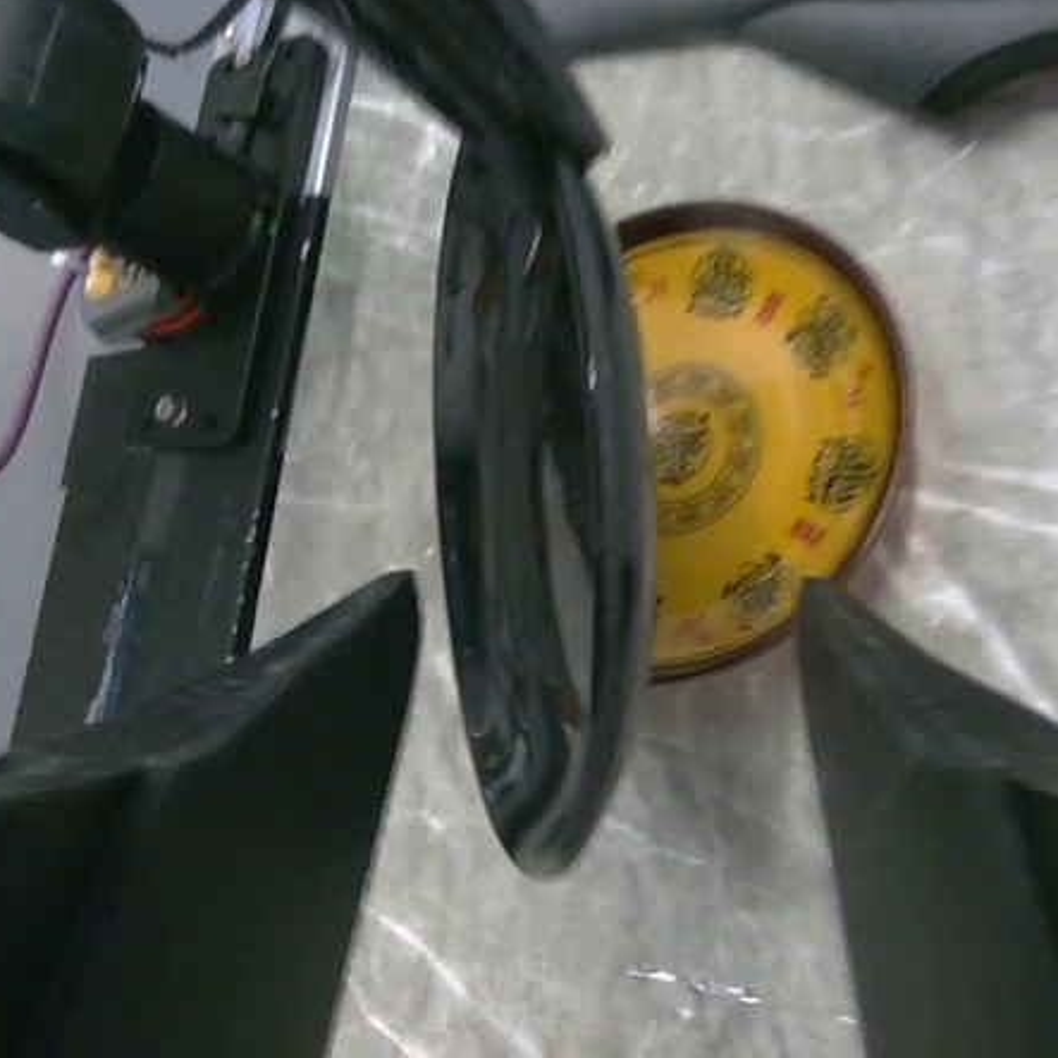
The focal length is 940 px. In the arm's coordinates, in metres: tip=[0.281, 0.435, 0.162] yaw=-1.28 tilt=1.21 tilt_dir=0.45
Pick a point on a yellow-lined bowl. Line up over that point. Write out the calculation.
Yellow-lined bowl: at (774, 450)
Spot straight below the gripper: (602, 596)
Gap right in the picture ≈ -0.003 m
Gap up in the picture ≈ 0.064 m
Picture right, in the arm's axes = (cos(yaw), sin(yaw)) = (cos(-1.28), sin(-1.28)) = (0.287, -0.958)
Picture up, in the arm's axes = (-sin(yaw), cos(yaw)) = (0.958, 0.287)
Move = gap right × picture right + gap up × picture up = -0.003 × (0.287, -0.958) + 0.064 × (0.958, 0.287) = (0.060, 0.021) m
Target = tip + move = (0.281, 0.435) + (0.060, 0.021) = (0.341, 0.456) m
Distance to move = √(0.060² + 0.021²) = 0.064 m
Lined up before the move (within 0.02 m)? 0.064 ≥ 0.02, so no
